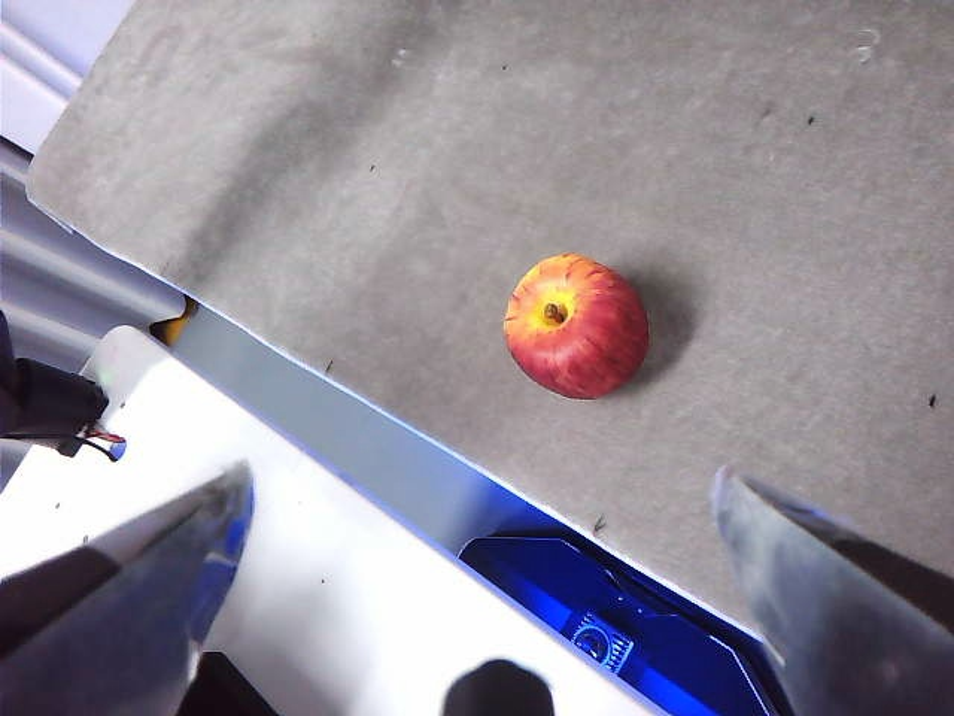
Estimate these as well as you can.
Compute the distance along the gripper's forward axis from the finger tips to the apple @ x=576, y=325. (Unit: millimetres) The apple @ x=576, y=325 is 188 millimetres ahead.
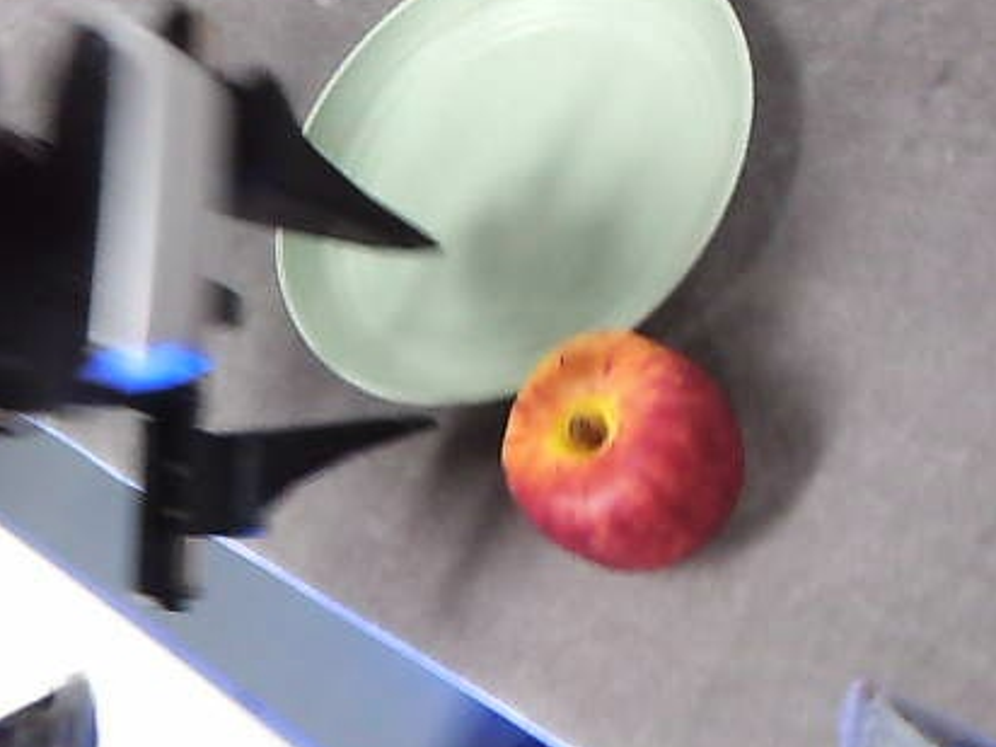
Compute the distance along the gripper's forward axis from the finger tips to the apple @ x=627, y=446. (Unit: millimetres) The apple @ x=627, y=446 is 179 millimetres ahead.
